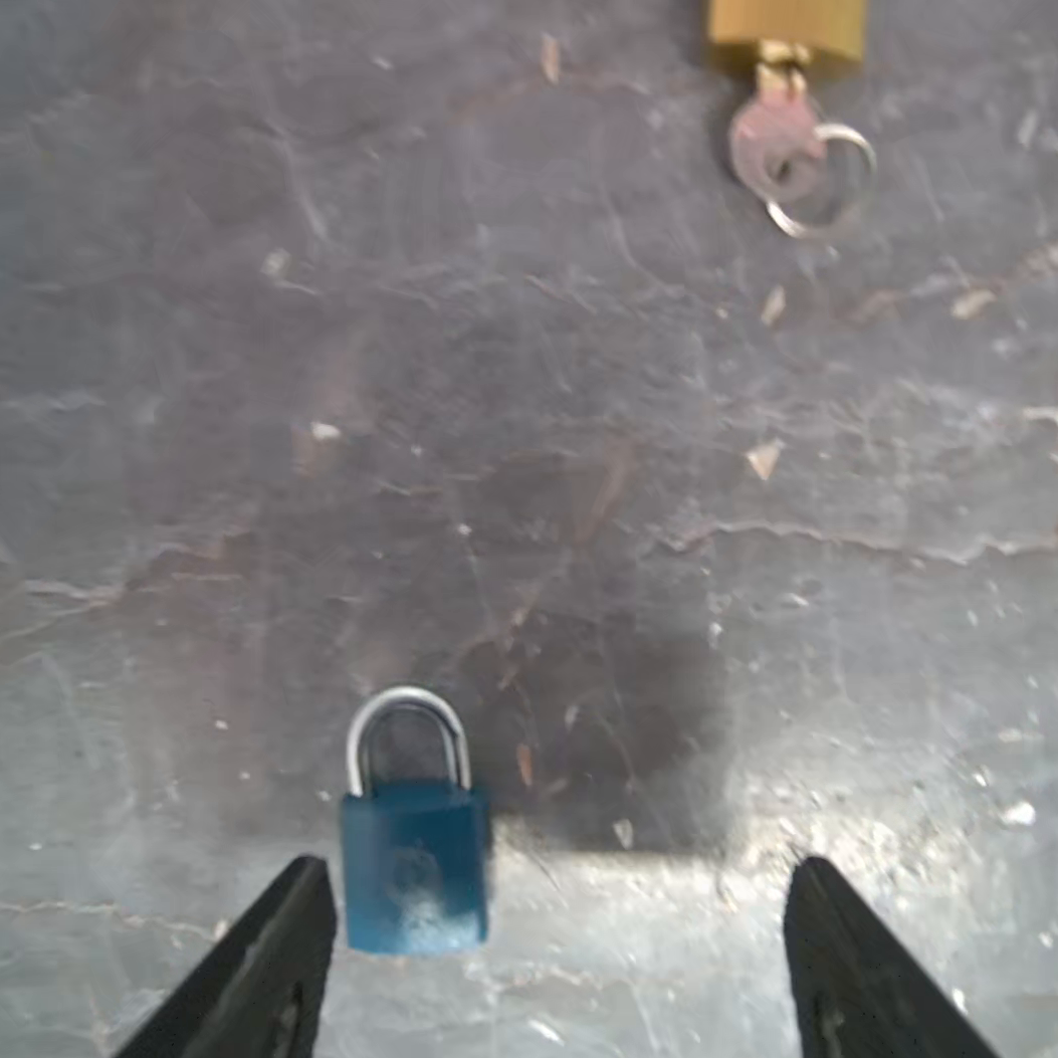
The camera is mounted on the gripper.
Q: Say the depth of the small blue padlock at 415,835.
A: About 113 millimetres.
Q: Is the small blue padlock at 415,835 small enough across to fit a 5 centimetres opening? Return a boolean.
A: True
